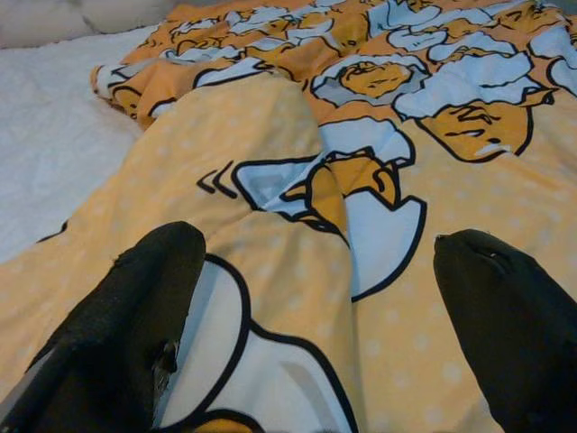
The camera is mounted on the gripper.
Of the point at (124, 42) and the point at (377, 413), the more remote from the camera is the point at (124, 42).
The point at (35, 167) sits 52.4cm from the camera.
The depth of the point at (409, 135) is 40.8cm.
A string stretched from the point at (409, 135) to the point at (405, 419) would measure 29.4cm.
The point at (405, 419) has a depth from the camera of 20.7cm.
The Euclidean distance from the point at (412, 52) to the point at (377, 413) measures 58.4cm.
